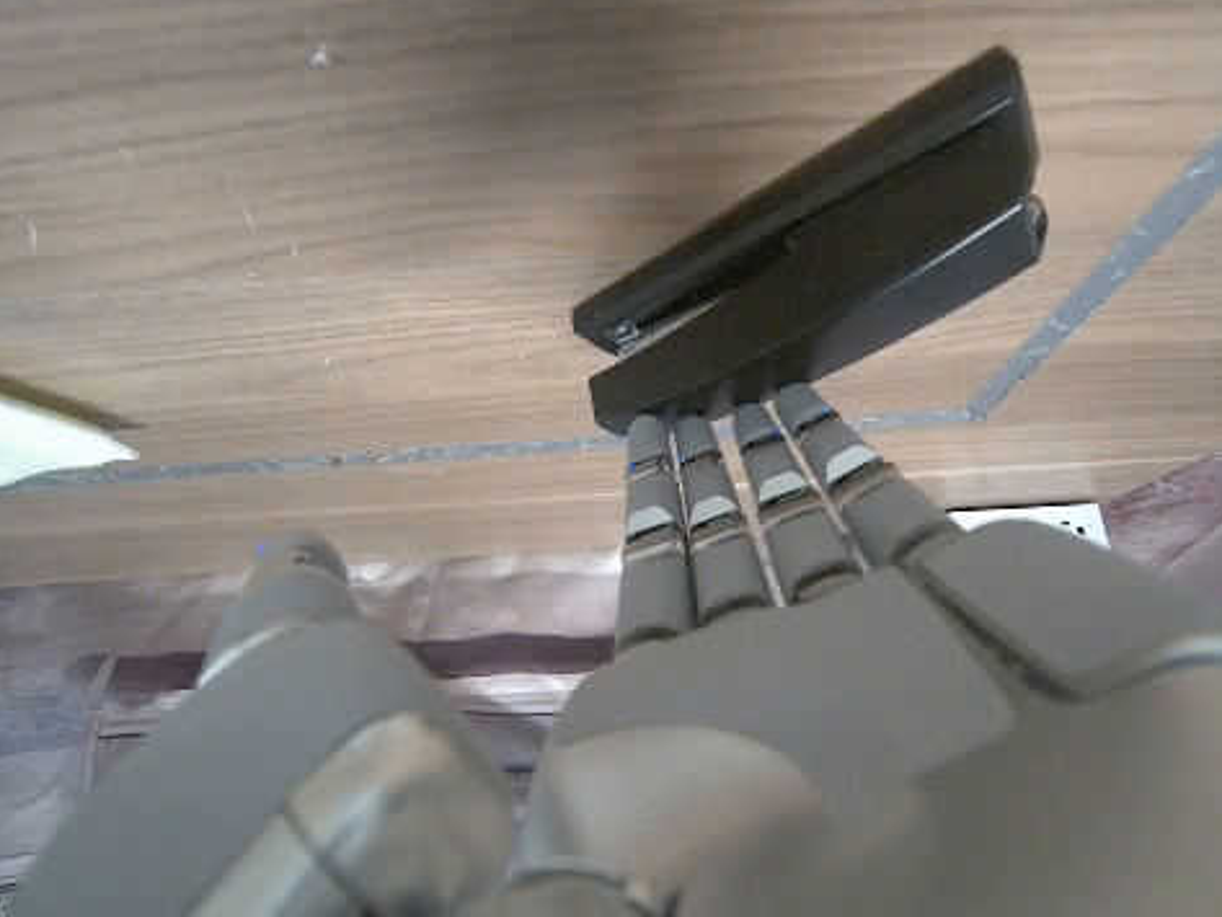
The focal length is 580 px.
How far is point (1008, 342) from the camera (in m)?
0.257
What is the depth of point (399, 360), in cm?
24.3
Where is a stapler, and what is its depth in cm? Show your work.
Location: (815, 246)
Opposite edges: (773, 185), (873, 351)
Size in the image = √((873 - 773)² + (351 - 185)²) = 194 px
Physical size ≈ 5.2 cm
Depth = focal length · physical size / size in the image = 580 · 5.2 / 194 = 15.5 cm
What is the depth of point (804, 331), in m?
0.154
